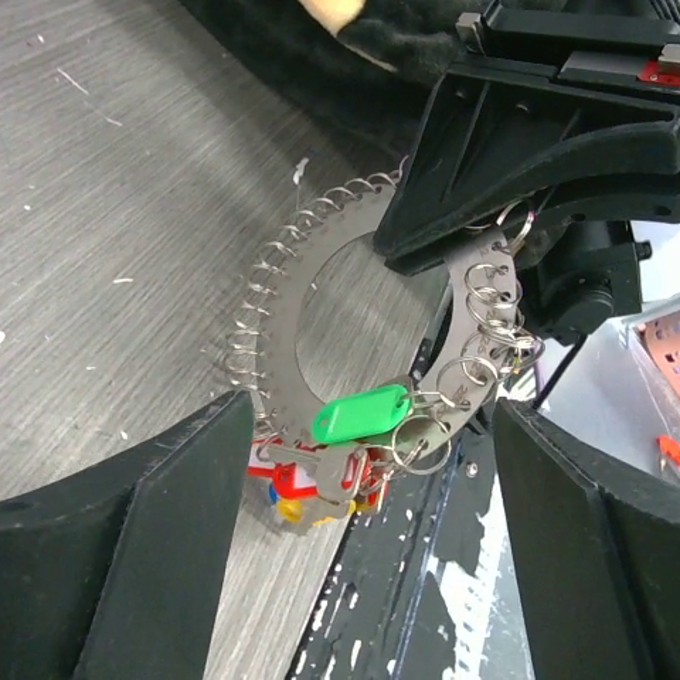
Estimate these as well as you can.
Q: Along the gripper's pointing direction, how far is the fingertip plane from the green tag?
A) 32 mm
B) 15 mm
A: A
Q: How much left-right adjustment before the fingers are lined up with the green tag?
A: 2 mm to the left.
